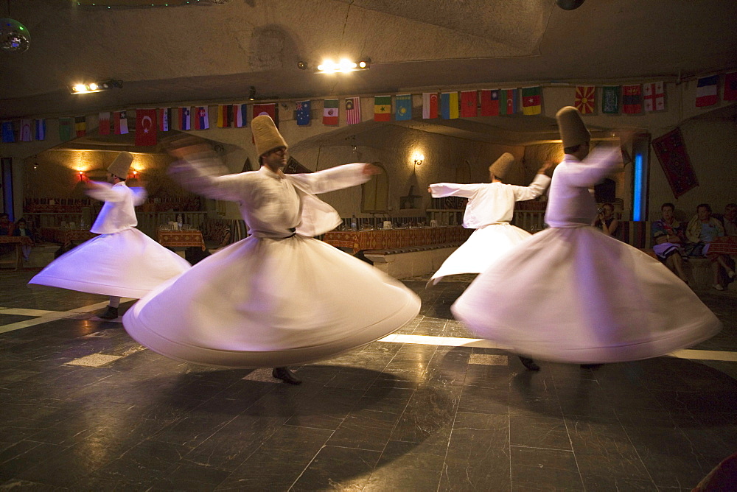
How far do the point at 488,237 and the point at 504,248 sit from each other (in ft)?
0.74

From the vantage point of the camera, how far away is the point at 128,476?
2.34 m

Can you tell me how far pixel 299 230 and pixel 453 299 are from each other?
4054 mm

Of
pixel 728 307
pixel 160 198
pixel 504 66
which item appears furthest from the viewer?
pixel 160 198

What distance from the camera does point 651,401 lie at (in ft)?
10.6

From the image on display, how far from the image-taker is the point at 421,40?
27.9 feet

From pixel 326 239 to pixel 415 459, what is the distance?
7.07 m

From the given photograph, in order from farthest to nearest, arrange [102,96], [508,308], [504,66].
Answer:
[102,96] → [504,66] → [508,308]

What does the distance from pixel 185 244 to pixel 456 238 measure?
5949 mm

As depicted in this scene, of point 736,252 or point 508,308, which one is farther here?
point 736,252

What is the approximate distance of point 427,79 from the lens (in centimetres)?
995

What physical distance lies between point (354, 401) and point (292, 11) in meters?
7.64

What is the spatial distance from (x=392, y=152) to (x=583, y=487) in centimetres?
1211

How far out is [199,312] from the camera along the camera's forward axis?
111 inches

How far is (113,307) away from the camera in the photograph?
5.81 m

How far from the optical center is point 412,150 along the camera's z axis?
1424 centimetres

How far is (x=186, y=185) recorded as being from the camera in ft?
9.92

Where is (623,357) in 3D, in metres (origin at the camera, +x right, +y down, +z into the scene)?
(1.43, 0.63, 2.79)

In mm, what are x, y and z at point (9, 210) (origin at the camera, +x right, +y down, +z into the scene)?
(-9886, -984, 13641)

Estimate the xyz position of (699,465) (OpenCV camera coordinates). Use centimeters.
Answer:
(160, 106, 240)

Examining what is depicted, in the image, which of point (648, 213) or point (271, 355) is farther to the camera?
point (648, 213)

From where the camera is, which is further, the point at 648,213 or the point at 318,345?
the point at 648,213

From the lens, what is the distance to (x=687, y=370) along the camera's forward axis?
3.89 metres
